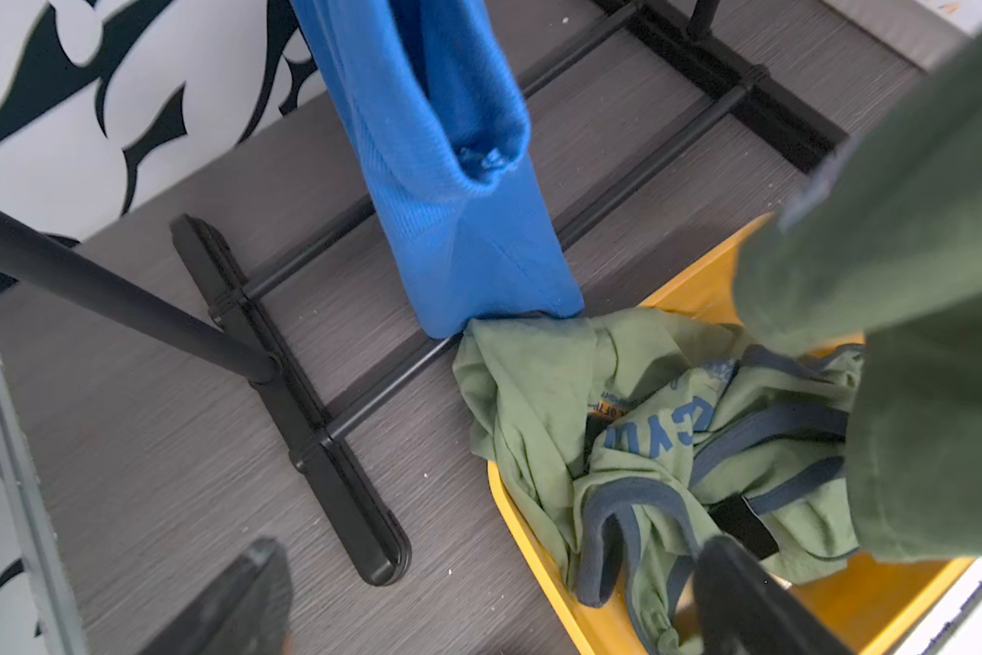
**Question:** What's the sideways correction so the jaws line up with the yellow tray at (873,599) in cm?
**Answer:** right 26.6cm

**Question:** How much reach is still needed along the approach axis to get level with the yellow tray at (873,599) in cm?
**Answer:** 15.7cm

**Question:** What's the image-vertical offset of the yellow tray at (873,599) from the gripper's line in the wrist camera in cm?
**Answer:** down 25.3cm

